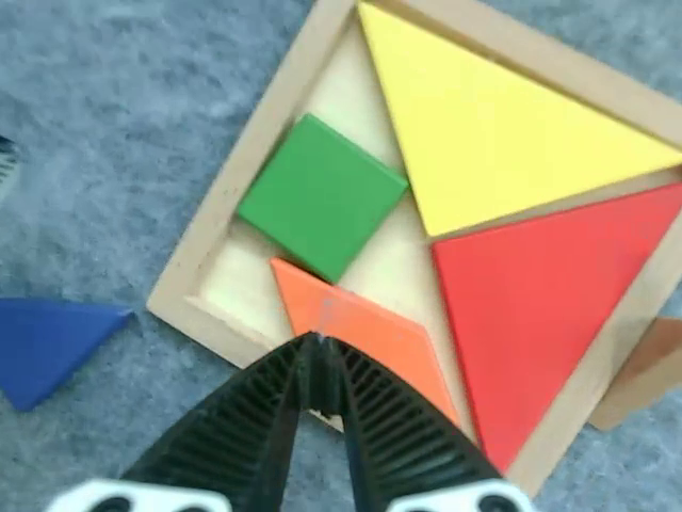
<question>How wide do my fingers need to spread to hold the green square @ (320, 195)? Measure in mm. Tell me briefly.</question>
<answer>The physical width of the green square @ (320, 195) comes out to 36 mm.</answer>
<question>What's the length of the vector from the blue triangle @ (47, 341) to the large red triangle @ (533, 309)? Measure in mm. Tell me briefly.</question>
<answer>From the blue triangle @ (47, 341) to the large red triangle @ (533, 309) it is 140 mm.</answer>
